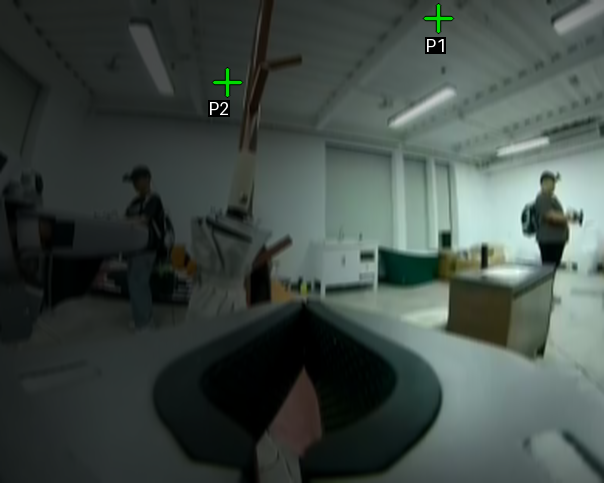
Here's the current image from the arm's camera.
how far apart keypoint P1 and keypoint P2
8.1ft

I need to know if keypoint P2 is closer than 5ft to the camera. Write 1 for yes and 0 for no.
0

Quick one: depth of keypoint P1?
3.9ft

